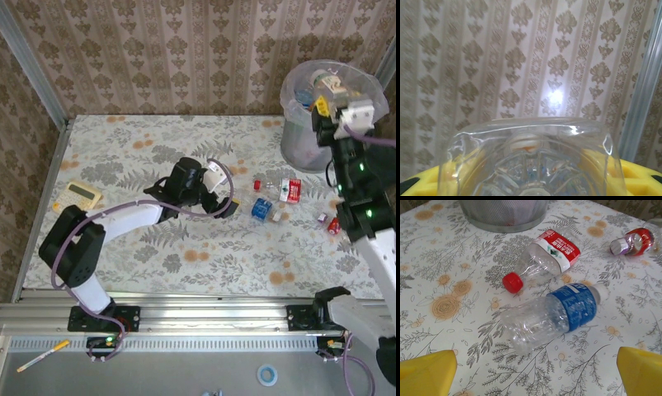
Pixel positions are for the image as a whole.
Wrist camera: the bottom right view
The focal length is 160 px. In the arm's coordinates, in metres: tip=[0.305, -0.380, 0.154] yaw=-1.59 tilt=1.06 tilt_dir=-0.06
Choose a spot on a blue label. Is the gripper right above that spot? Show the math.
Blue label: pixel (576, 306)
Where the gripper would land: (527, 383)
Gap right in the image: about 0.057 m
Gap up in the image: about 0.078 m
Image right, in the arm's axes = (cos(yaw), sin(yaw)) = (cos(-1.59), sin(-1.59)) = (-0.019, -1.000)
Image up, in the arm's axes = (-sin(yaw), cos(yaw)) = (1.000, -0.019)
Move = gap right * image right + gap up * image up = 0.057 * (-0.019, -1.000) + 0.078 * (1.000, -0.019) = (0.077, -0.058) m
Target = tip + move = (0.305, -0.380) + (0.077, -0.058) = (0.382, -0.438) m
Distance to move = sqrt(0.077^2 + (-0.058)^2) = 0.096 m
Lined up (within 0.02 m)? 0.096 >= 0.02, so no
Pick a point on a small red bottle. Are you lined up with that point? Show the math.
Small red bottle: pixel (635, 240)
Where the gripper would land: (527, 383)
Gap right in the image: about 0.207 m
Gap up in the image: about 0.245 m
Image right, in the arm's axes = (cos(yaw), sin(yaw)) = (cos(-1.59), sin(-1.59)) = (-0.019, -1.000)
Image up, in the arm's axes = (-sin(yaw), cos(yaw)) = (1.000, -0.019)
Move = gap right * image right + gap up * image up = 0.207 * (-0.019, -1.000) + 0.245 * (1.000, -0.019) = (0.241, -0.212) m
Target = tip + move = (0.305, -0.380) + (0.241, -0.212) = (0.546, -0.592) m
Distance to move = sqrt(0.241^2 + (-0.212)^2) = 0.321 m
Lined up (within 0.02 m)? 0.321 >= 0.02, so no
